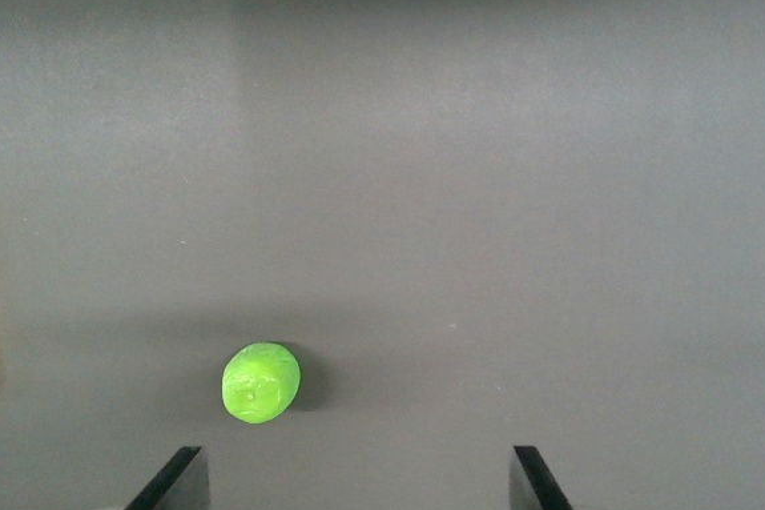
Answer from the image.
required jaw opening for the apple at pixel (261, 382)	9 centimeters
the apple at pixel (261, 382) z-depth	49 centimeters
